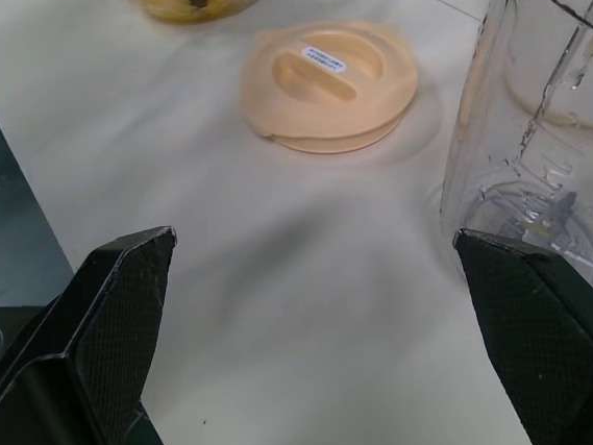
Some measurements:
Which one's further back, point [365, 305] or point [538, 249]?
Probably point [365, 305].

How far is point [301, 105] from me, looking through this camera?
It's roughly 11.0 in from the lens.

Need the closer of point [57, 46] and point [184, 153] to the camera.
Going with point [184, 153].

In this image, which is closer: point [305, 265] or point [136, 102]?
Point [305, 265] sits closer.

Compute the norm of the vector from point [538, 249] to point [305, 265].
That's roughly 6.3 in.

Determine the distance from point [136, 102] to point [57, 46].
~5.2 in

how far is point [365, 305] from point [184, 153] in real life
The distance is about 6.4 in.

